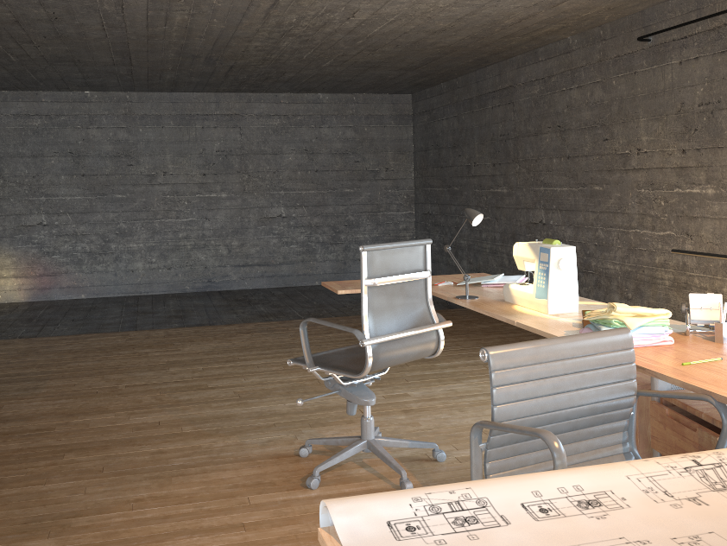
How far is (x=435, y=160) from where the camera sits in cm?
976

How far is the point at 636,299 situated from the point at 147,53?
4696 mm

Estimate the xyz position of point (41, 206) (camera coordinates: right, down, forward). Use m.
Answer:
(-4.00, -0.81, 9.34)

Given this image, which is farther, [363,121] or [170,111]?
[363,121]

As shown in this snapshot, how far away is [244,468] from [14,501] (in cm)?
95

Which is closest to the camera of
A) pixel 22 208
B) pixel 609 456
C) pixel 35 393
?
pixel 609 456

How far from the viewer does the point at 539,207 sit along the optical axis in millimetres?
7272

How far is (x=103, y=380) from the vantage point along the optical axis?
203 inches

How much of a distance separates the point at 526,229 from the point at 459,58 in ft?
6.02

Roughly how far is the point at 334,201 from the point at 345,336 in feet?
13.6

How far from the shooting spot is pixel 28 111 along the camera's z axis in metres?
9.16

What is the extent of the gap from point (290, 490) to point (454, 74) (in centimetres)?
638

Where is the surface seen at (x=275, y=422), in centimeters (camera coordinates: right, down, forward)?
(-47, 79, 422)

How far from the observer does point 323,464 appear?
3.34 meters

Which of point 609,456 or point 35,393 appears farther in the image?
point 35,393

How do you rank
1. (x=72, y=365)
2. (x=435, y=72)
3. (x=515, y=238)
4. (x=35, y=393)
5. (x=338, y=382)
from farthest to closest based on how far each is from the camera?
1. (x=435, y=72)
2. (x=515, y=238)
3. (x=72, y=365)
4. (x=35, y=393)
5. (x=338, y=382)

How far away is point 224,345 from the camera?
6223mm

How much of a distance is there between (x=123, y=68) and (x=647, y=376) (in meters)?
6.44

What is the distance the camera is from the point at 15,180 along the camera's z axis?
9.22 metres

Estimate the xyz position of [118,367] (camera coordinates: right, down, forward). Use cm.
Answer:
(-175, 67, 552)

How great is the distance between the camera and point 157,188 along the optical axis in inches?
381

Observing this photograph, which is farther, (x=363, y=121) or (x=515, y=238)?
(x=363, y=121)

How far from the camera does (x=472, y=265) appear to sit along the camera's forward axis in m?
8.86
